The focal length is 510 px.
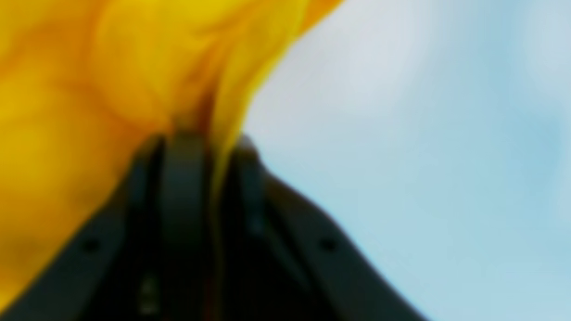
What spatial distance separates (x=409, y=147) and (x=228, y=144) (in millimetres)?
51

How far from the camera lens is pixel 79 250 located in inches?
3.13

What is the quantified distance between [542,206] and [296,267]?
8.0cm

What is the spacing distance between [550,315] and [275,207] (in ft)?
0.260

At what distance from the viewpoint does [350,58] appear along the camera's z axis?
14.3 centimetres

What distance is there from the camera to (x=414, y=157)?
138 mm

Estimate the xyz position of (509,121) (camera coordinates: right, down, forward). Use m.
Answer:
(0.055, -0.009, 0.138)

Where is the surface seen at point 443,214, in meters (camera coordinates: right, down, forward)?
(0.039, 0.014, 0.136)

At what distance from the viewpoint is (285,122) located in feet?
0.469

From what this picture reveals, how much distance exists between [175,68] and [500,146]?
0.273ft

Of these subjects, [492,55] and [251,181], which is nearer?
[251,181]

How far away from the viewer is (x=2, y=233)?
12.8 centimetres

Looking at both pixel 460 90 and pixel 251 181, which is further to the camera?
pixel 460 90

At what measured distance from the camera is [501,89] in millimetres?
138

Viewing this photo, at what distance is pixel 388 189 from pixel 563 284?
0.046 metres

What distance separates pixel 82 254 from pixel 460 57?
107 mm

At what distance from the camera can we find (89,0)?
12.8cm

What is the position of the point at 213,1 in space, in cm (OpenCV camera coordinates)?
(-1.7, -3.7, 12.1)

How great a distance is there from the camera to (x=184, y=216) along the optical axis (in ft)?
0.290

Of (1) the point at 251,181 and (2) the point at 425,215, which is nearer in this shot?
(1) the point at 251,181

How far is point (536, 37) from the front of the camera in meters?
0.139
